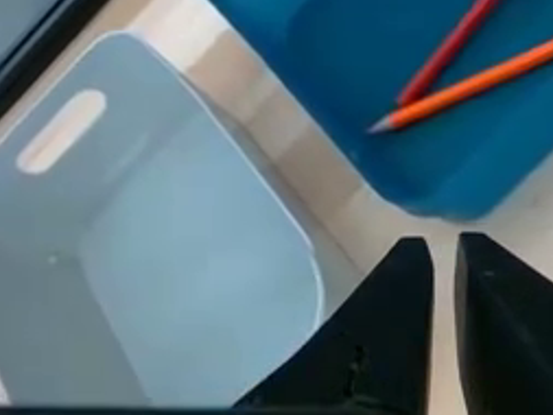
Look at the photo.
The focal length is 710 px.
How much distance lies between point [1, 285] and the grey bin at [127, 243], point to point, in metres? approx 0.070 metres
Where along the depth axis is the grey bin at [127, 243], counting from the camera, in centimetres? The depth is 40.8 centimetres.
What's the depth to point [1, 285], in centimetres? Roughly 36.4 centimetres.
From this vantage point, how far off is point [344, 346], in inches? It's 2.8 inches away.
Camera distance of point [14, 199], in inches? Roughly 15.2 inches.
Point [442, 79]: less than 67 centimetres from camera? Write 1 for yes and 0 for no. 1
